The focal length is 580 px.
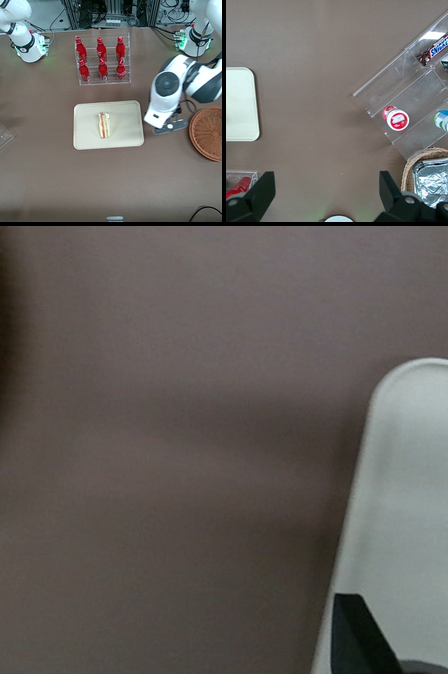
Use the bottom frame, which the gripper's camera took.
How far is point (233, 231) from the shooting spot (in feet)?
1.14

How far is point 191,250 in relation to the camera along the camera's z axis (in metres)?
0.35

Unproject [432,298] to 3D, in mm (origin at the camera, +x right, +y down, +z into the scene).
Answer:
(124, -91, 341)

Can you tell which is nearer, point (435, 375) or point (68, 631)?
point (435, 375)

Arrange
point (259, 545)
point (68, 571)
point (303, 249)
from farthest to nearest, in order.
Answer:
1. point (68, 571)
2. point (259, 545)
3. point (303, 249)

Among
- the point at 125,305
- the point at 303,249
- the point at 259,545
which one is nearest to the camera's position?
the point at 303,249

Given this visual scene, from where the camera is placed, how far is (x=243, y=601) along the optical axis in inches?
15.97

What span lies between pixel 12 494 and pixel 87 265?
17.1 centimetres

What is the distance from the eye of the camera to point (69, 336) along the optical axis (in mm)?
378

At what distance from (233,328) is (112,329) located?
0.261 feet

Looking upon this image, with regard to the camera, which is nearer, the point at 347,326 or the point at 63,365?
the point at 347,326

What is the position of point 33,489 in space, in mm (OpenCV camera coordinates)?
(-135, 28, 409)

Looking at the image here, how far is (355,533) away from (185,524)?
11.3 cm

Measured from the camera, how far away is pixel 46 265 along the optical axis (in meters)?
0.37

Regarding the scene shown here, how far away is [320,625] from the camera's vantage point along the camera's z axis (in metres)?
0.40

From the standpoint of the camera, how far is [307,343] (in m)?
0.36

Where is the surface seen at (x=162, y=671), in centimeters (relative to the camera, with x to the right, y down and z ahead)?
(-4.5, 16.1, 42.8)

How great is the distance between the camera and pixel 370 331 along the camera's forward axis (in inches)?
13.80

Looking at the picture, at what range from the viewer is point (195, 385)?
0.37 m

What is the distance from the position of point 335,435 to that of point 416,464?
53 millimetres

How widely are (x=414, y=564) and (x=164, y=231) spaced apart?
0.872 feet

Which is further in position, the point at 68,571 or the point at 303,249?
the point at 68,571

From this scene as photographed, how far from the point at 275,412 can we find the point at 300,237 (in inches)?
4.30
